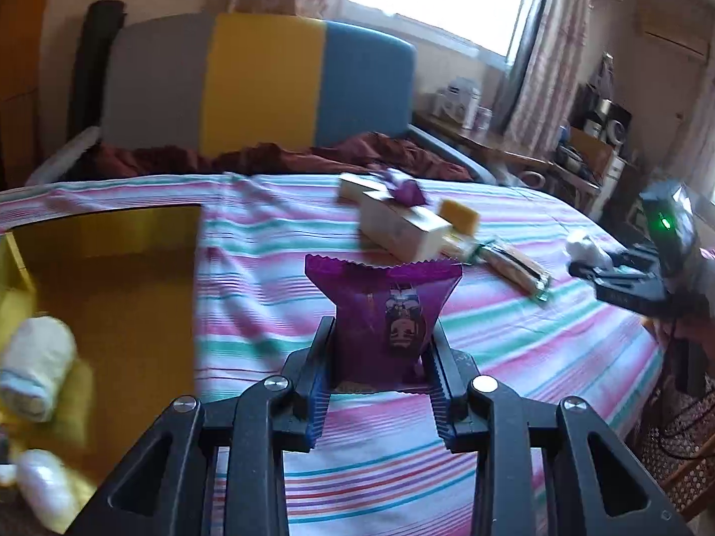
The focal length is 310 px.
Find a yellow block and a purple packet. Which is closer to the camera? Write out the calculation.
Yellow block: at (459, 216), depth ≈ 41.8 cm
Purple packet: at (386, 309), depth ≈ 9.8 cm
Depths: 9.8 < 41.8
Closer to the camera: purple packet
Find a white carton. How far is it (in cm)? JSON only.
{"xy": [401, 229], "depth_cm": 34.2}
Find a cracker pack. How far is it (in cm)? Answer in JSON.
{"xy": [511, 264], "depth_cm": 36.8}
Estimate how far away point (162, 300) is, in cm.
21.4
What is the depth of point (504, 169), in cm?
117.2
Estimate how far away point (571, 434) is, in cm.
5.0
